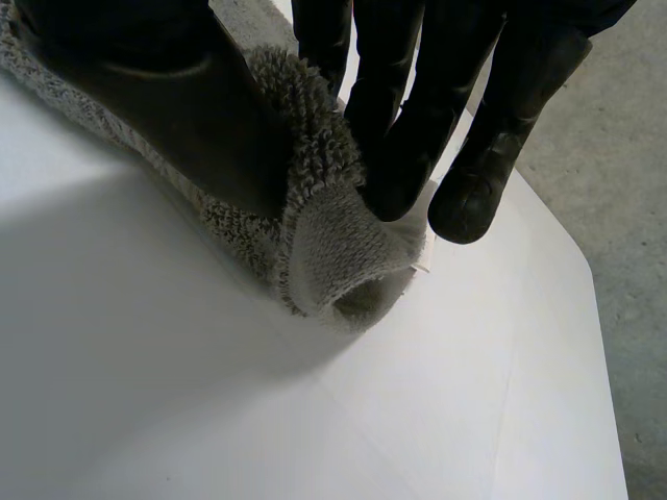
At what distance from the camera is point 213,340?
125mm

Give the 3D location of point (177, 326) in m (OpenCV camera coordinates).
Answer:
(-0.045, 0.024, 0.120)

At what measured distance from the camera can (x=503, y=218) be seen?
0.410 meters

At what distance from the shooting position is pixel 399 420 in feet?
0.522

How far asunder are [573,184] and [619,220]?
0.078 metres

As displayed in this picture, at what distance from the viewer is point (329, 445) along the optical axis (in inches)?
5.24

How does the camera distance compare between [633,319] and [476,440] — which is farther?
[633,319]

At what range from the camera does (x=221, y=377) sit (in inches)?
4.76

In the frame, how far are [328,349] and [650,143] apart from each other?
56.7 centimetres

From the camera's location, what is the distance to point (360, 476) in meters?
0.135

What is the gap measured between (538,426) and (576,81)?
475mm

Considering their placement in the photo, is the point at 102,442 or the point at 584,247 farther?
the point at 584,247

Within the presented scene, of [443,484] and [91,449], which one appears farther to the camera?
[443,484]

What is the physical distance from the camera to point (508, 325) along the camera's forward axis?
268 millimetres

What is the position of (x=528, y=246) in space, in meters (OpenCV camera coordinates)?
(0.200, 0.000, 0.411)

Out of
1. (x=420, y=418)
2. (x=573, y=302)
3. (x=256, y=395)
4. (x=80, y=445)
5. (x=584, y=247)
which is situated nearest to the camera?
(x=80, y=445)

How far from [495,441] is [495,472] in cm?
1.5

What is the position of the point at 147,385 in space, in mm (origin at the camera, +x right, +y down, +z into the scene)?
(-48, 37, 108)

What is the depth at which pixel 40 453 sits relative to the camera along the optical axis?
89mm

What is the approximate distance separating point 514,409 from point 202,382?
6.94 inches

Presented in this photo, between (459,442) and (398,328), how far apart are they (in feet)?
0.178

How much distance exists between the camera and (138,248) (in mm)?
124

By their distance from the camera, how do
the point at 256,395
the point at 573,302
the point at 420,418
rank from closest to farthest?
the point at 256,395, the point at 420,418, the point at 573,302
